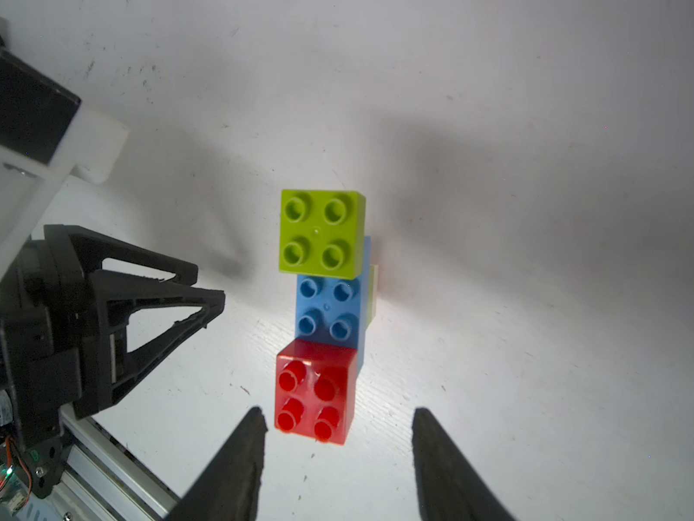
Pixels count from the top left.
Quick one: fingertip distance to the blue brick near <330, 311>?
4.2 cm
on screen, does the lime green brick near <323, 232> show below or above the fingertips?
above
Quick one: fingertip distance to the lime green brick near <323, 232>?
6.1 cm
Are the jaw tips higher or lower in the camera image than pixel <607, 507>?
higher
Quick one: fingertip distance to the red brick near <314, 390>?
1.7 cm
